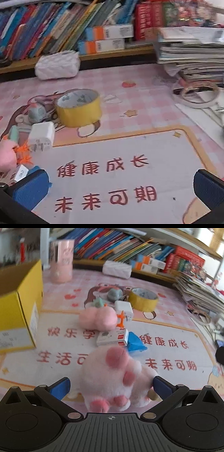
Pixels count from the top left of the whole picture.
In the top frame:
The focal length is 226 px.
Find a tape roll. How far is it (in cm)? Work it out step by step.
Pixel: (79, 108)
Opposite edges: (56, 111), (100, 106)
Apparent size = √((100 − 56)² + (111 − 106)²) = 44 px
Real size ≈ 8.5 cm
Distance = focal length × real size / apparent size = 226 × 8.5 / 44 = 43.7 cm
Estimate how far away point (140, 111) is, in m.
0.455
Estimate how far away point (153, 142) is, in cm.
37.0
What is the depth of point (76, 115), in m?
0.412
